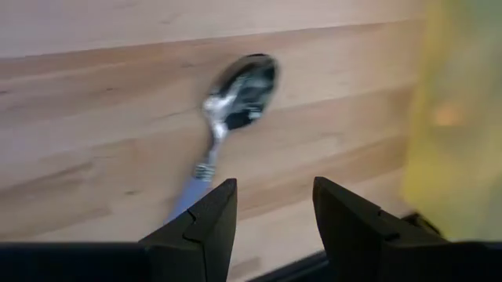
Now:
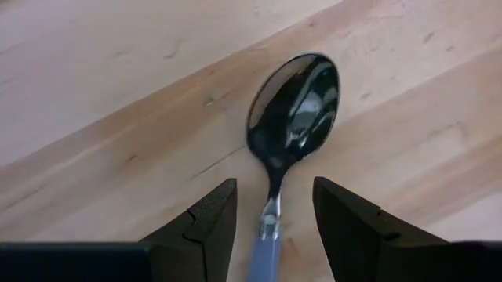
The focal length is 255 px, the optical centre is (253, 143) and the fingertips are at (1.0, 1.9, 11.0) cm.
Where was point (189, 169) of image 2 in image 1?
[153, 112]
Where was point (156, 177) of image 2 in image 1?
[123, 111]
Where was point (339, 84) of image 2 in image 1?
[276, 82]
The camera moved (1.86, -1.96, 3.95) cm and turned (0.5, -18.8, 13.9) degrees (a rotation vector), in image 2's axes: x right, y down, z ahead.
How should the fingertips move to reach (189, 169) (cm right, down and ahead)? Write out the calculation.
In image 1: (153, 112)
Lens distortion: small
With the camera's turn undone = (153, 112) rotated by (-0.5, 18.8, -13.9) degrees = (237, 130)
Disparity in x = 237 - 189 = 48 px
Pixels from centre = 237 - 253 = -16 px
Depth = (focal length * move right - pixels from centre * move ahead) / disparity = (255 * 1.86 - (-16) * 3.95) / 48 = (474.3 - (-63.2)) / 48 = 537.5 / 48 = 11.2 cm
Right of the camera = (x - centre x) * depth / focal length = (189 - 253) * 11.2 / 255 = -2.8 cm
Down from the camera = (y - centre y) * depth / focal length = (169 - 143) * 11.2 / 255 = 1.1 cm
Offset = (right, down, depth) - fingertips = (-2.8, 1.1, 11.2) - (1.0, 1.9, 11.0) = (-3.8, -0.8, 0.2) cm
Would closing now pinch that exact spot? maybe
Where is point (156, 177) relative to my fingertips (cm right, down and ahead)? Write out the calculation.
In image 1: (123, 111)
Lens distortion: small
With the camera's turn undone = (123, 111) rotated by (-0.5, 18.8, -13.9) degrees = (212, 136)
Disparity in x = 212 - 156 = 56 px
Pixels from centre = 212 - 253 = -41 px
Depth = (focal length * move right - pixels from centre * move ahead) / disparity = (255 * 1.86 - (-41) * 3.95) / 56 = (474.3 - (-161.95)) / 56 = 636.25 / 56 = 11.4 cm
Right of the camera = (x - centre x) * depth / focal length = (156 - 253) * 11.4 / 255 = -4.3 cm
Down from the camera = (y - centre y) * depth / focal length = (177 - 143) * 11.4 / 255 = 1.5 cm
Offset = (right, down, depth) - fingertips = (-4.3, 1.5, 11.4) - (1.0, 1.9, 11.0) = (-5.3, -0.4, 0.4) cm
Would closing now pinch that exact spot? no
